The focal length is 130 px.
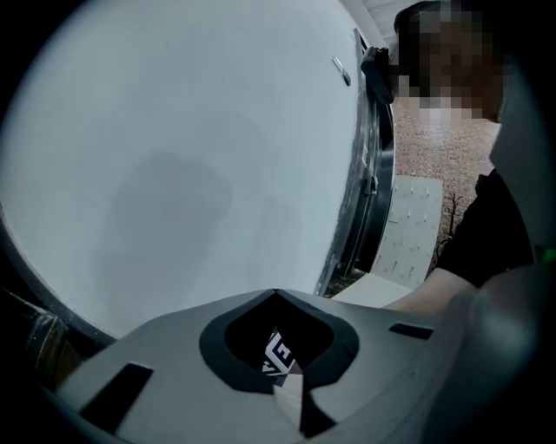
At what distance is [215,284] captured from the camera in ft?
0.848

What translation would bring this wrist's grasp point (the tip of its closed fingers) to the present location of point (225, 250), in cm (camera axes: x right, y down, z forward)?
(-11.9, 1.7, 15.4)

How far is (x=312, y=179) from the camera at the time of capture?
399 mm

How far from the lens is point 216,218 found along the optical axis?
0.243 meters

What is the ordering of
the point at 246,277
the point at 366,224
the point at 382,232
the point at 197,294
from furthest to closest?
the point at 382,232
the point at 366,224
the point at 246,277
the point at 197,294

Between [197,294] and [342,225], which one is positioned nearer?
[197,294]

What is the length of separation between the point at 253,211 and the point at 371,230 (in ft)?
7.081

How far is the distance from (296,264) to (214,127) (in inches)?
17.29

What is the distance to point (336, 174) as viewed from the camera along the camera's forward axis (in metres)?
0.491

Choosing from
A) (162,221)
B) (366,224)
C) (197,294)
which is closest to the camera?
(162,221)

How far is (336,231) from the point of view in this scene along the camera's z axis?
56.1 centimetres

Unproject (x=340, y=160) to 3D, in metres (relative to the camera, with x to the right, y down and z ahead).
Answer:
(0.268, -0.241, 0.500)

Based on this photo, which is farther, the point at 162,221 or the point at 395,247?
the point at 395,247

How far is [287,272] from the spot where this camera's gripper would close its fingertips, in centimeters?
32.1

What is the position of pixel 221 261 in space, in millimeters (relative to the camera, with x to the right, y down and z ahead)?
(-120, 95, 263)

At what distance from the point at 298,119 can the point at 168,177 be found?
1.175ft

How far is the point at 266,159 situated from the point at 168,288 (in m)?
0.346

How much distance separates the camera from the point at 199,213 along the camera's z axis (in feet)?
0.725

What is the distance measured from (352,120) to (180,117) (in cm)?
75.3

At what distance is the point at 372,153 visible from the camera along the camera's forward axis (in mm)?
1222

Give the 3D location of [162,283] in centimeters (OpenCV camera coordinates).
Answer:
(-22.2, 12.7, 18.9)

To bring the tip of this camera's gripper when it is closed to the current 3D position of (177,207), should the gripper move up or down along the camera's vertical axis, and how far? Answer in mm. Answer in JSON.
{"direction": "up", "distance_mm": 70}

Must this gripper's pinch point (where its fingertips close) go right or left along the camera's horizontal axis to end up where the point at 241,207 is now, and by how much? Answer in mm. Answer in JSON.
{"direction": "left", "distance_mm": 84}

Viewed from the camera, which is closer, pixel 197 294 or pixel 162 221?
pixel 162 221

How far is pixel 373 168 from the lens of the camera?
1.280m

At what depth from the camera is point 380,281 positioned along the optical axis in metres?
1.405

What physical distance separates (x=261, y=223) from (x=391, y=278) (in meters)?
2.290
